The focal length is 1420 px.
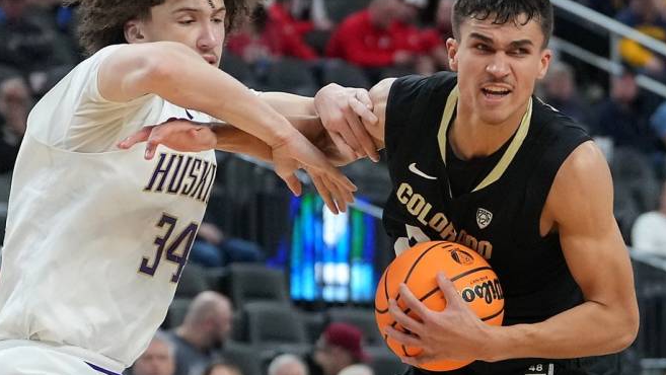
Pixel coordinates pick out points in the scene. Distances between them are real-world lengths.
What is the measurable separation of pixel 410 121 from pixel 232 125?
70 centimetres

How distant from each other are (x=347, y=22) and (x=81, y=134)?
1045 cm

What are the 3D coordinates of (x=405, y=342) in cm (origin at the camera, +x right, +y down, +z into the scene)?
(23, 49, 453)

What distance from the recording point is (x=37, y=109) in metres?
4.71

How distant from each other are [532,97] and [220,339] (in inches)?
204

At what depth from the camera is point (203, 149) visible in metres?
4.64

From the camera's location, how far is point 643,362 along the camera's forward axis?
37.6 feet

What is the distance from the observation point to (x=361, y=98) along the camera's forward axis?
206 inches

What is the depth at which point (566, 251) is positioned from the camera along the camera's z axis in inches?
186

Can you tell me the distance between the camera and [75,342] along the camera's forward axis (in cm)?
453

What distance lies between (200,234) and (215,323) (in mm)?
1407

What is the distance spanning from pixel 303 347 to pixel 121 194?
5.93m

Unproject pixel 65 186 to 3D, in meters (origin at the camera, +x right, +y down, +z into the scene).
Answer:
(-0.87, 0.00, 4.58)

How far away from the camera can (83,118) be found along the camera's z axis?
4.55 metres

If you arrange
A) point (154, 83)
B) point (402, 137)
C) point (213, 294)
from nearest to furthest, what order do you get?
point (154, 83), point (402, 137), point (213, 294)

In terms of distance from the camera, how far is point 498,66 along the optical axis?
182 inches

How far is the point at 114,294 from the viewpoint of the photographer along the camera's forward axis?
4.58 m

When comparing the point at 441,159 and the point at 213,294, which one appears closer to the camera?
the point at 441,159

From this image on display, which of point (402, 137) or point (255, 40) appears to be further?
point (255, 40)

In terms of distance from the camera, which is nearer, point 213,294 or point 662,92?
point 213,294

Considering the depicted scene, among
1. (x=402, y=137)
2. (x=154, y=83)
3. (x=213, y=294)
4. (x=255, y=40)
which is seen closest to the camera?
(x=154, y=83)

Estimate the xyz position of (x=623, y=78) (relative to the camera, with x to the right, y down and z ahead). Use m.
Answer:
(3.11, -1.17, 15.22)

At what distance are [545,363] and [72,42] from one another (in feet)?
29.6
